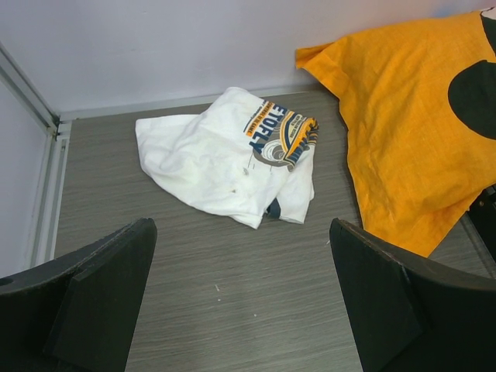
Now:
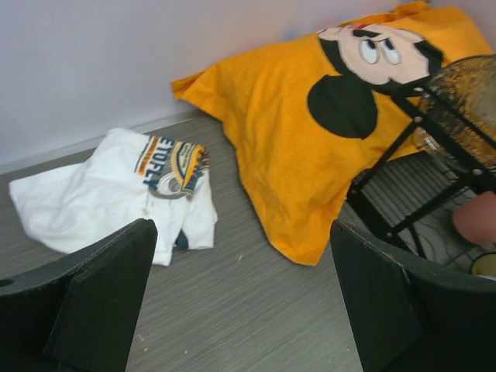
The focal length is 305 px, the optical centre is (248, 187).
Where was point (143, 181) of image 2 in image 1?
[250, 142]
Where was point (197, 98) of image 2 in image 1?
[319, 70]
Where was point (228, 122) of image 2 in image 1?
[345, 101]
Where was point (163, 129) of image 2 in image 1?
[278, 96]
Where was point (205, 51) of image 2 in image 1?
[340, 20]
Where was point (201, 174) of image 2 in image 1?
[307, 148]
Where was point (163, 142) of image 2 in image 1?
[276, 108]
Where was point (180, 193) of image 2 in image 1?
[283, 162]
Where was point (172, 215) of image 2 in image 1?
[270, 181]
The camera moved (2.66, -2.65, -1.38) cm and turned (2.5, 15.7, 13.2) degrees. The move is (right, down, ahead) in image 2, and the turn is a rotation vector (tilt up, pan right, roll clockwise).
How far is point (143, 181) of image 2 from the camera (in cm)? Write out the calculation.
Same point in image 1: (250, 142)
Lens distortion: small
Without the rotation = (250, 142) rotated by (-2.5, -15.7, -13.2) degrees = (156, 165)
Shift in y = 165 − 181 = -16 px
Pixels from centre = 165 − 187 = -22 px
Depth = (focal length × move down − pixels from centre × move ahead) ÷ shift = (305 × (-2.65) − (-22) × (-1.38)) ÷ (-16) = (-808.25 − 30.36) ÷ (-16) = -838.61 ÷ (-16) = 52.4 cm
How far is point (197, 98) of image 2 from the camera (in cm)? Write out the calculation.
Same point in image 1: (319, 70)
Lens distortion: small
Without the rotation = (319, 70) rotated by (-2.5, -15.7, -13.2) degrees = (208, 83)
Shift in y = 83 − 98 = -15 px
Pixels from centre = 83 − 187 = -104 px
Depth = (focal length × move down − pixels from centre × move ahead) ÷ shift = (305 × (-2.65) − (-104) × (-1.38)) ÷ (-15) = (-808.25 − 143.52) ÷ (-15) = -951.77 ÷ (-15) = 63.5 cm
